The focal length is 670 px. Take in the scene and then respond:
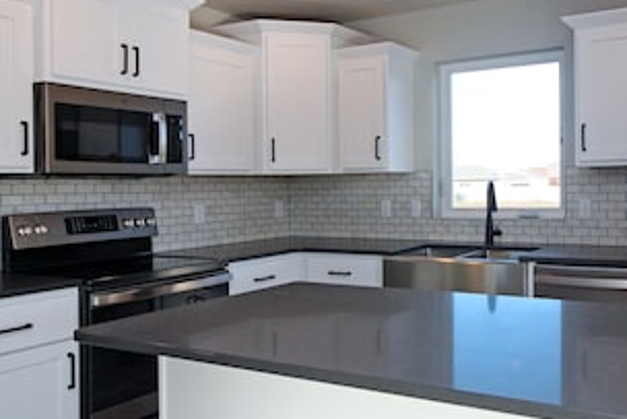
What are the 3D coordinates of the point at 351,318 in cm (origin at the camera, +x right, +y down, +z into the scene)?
(11, 29, 182)

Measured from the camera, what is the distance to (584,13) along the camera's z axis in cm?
353

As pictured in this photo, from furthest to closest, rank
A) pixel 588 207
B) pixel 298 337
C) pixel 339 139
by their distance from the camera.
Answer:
pixel 339 139 > pixel 588 207 > pixel 298 337

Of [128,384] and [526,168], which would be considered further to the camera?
[526,168]

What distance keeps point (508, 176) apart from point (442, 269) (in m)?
0.88

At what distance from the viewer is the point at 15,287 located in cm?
282

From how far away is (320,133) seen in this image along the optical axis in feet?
14.2

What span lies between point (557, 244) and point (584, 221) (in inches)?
8.1

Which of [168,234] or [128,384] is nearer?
[128,384]

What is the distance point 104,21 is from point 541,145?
8.16ft

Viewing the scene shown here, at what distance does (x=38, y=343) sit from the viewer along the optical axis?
287 cm

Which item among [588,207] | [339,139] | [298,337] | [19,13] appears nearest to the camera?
[298,337]

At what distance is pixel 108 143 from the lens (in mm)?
3378

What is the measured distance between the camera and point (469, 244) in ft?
13.4

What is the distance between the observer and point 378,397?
5.16 feet

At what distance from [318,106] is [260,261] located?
1.07 m

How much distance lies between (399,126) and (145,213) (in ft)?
5.33

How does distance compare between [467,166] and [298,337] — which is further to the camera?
[467,166]

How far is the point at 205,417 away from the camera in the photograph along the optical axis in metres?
1.92

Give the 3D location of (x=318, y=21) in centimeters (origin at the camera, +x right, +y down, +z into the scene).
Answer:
(5, -131, 467)

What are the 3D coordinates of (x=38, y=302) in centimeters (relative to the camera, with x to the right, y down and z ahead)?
(-105, 36, 287)

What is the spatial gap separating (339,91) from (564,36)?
1.47 meters

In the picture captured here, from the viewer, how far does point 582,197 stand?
373cm
